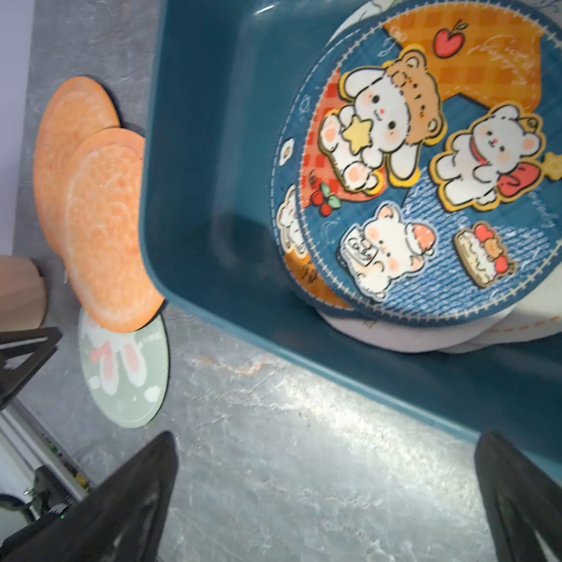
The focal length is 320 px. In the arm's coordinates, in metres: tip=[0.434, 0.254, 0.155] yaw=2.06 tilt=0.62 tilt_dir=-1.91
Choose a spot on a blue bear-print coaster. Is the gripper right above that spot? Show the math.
Blue bear-print coaster: at (437, 161)
Spot straight below the gripper: (397, 365)
Error right in the picture ≈ 0.019 m
Error up in the picture ≈ 0.112 m
Picture right, in the arm's axes = (cos(yaw), sin(yaw)) = (cos(2.06), sin(2.06)) = (-0.470, 0.883)
Picture up, in the arm's axes = (-sin(yaw), cos(yaw)) = (-0.883, -0.470)
Move = error right * picture right + error up * picture up = 0.019 * (-0.470, 0.883) + 0.112 * (-0.883, -0.470) = (-0.108, -0.036) m
Target = tip + move = (0.434, 0.254) + (-0.108, -0.036) = (0.326, 0.218) m
Distance to move = sqrt((-0.108)^2 + (-0.036)^2) = 0.114 m
Lined up (within 0.02 m)? 0.114 >= 0.02, so no
